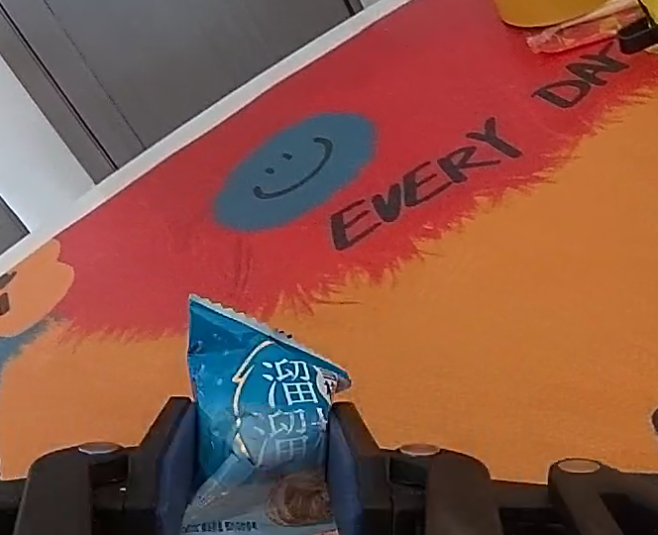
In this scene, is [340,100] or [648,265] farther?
[340,100]

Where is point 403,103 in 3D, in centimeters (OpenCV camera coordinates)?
(3.9, -8.3, 37.2)

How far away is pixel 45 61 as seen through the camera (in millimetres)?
1649

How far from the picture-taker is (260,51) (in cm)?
185.6

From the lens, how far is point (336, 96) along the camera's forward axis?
1.339 ft

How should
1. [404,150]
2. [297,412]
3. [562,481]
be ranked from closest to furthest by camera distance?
[562,481] → [297,412] → [404,150]

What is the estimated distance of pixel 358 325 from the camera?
0.890 feet

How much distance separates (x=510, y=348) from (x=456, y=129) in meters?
0.135

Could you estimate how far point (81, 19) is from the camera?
1.636m

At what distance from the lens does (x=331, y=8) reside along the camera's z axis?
6.146 feet

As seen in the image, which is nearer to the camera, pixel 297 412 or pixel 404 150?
pixel 297 412

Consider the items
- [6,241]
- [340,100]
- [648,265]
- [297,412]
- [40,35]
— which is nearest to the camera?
[297,412]

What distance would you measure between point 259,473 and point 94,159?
1816 mm

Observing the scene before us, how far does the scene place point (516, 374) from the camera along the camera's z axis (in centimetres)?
22.4

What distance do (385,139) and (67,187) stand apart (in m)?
1.641

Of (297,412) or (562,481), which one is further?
(297,412)

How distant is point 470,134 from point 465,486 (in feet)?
0.839

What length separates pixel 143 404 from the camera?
29.1 centimetres

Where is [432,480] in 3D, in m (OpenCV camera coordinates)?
(0.014, 0.028, 0.094)

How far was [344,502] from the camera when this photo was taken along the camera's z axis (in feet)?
0.343

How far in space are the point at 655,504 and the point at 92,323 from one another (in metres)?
0.310

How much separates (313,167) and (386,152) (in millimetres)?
40

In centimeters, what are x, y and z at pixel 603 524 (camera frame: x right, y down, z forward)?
(3.2, 3.0, 7.8)
